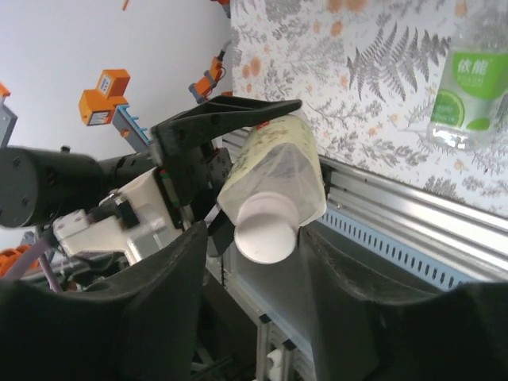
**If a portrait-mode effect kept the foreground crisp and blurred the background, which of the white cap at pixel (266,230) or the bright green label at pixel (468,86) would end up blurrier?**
The bright green label

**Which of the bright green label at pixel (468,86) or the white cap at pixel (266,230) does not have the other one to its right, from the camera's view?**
The bright green label

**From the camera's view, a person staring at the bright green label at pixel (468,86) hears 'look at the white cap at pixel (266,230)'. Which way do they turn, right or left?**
Left

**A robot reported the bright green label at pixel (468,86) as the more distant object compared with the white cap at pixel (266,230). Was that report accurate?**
Yes

